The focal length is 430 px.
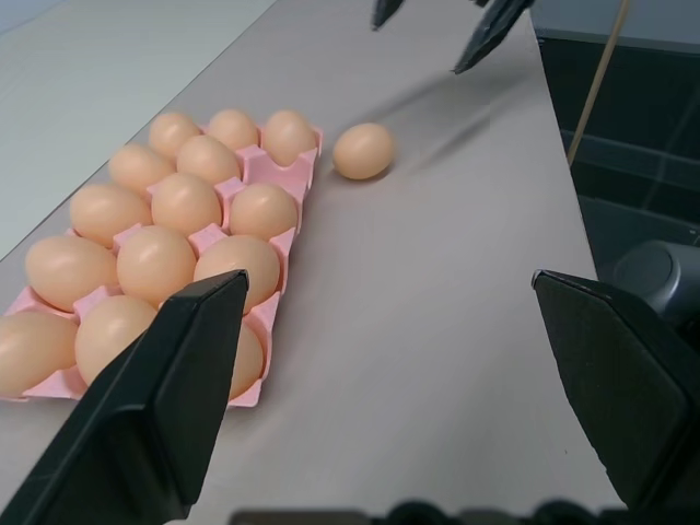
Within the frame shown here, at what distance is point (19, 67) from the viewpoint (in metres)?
0.550

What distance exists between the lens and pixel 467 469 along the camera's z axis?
17.4 centimetres

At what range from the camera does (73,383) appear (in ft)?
0.610

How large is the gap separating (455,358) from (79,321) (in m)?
0.188

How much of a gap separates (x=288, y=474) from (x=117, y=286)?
129 mm

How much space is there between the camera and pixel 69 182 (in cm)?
35.0

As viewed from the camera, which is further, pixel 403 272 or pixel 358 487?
pixel 403 272

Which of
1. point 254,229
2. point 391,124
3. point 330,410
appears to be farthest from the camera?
point 391,124

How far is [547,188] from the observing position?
0.299 metres

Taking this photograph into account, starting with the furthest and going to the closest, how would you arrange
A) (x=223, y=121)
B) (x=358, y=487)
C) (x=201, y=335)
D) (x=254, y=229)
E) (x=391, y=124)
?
(x=391, y=124) → (x=223, y=121) → (x=254, y=229) → (x=358, y=487) → (x=201, y=335)

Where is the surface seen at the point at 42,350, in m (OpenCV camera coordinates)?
(-0.136, 0.038, 0.188)

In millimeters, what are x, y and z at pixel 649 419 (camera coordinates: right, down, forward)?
(46, 24, 65)

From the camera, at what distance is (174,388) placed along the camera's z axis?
0.065 meters

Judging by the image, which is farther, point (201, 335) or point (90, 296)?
point (90, 296)

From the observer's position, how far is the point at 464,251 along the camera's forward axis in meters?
0.263

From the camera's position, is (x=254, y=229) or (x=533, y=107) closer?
(x=254, y=229)

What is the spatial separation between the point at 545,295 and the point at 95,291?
8.10 inches

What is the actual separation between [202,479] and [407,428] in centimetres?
12.8

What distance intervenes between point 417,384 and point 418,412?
1.4 centimetres

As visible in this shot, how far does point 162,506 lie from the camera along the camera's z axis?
67mm

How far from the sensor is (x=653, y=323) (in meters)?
0.071

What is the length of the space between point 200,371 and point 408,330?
163 mm

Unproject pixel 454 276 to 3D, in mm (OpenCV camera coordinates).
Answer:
(60, 6, 250)
